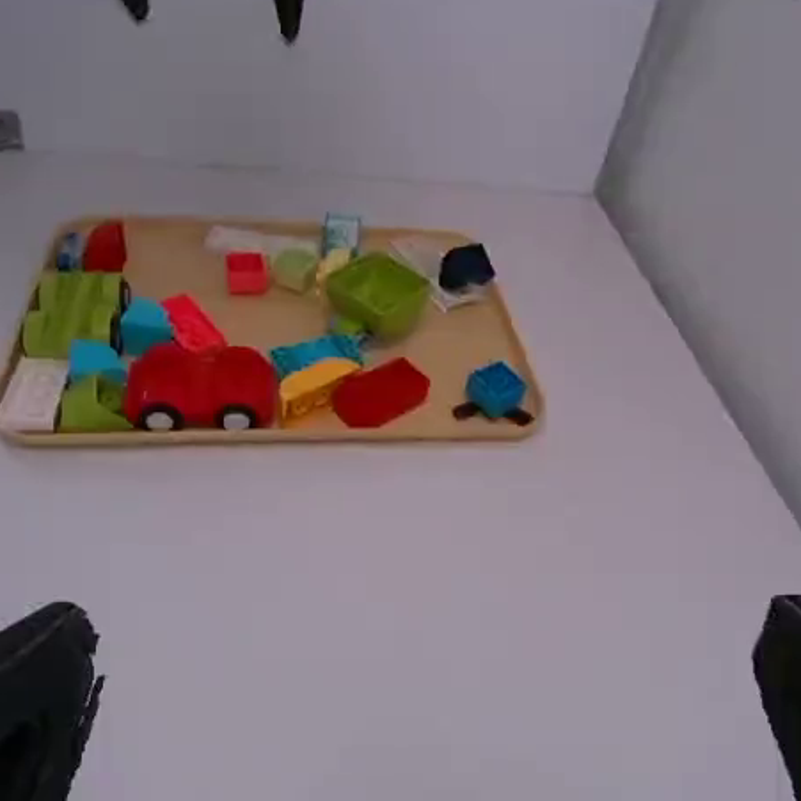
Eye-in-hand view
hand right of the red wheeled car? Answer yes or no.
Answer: yes
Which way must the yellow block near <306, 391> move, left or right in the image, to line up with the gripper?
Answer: right
